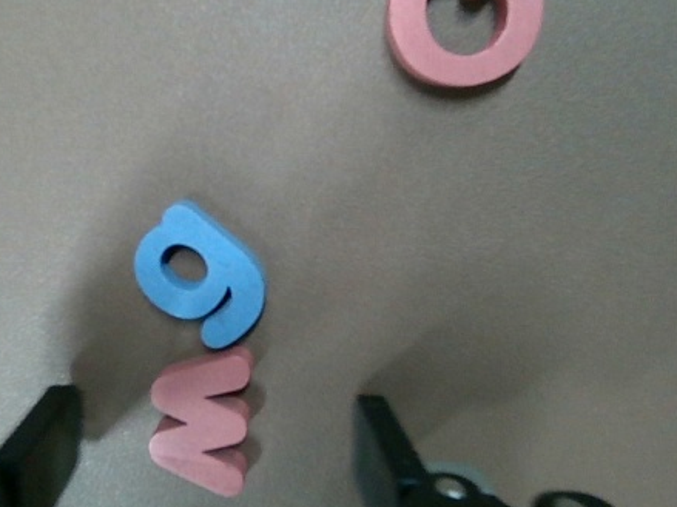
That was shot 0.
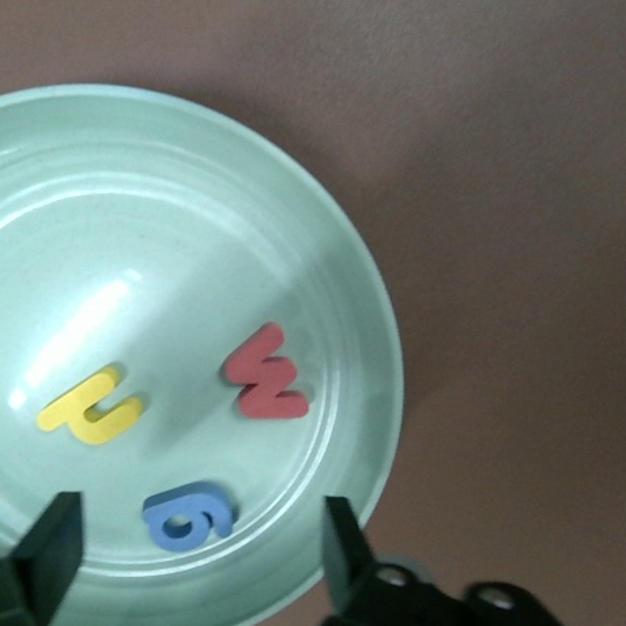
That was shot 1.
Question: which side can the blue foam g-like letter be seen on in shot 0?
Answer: left

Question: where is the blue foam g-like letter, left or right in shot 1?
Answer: left

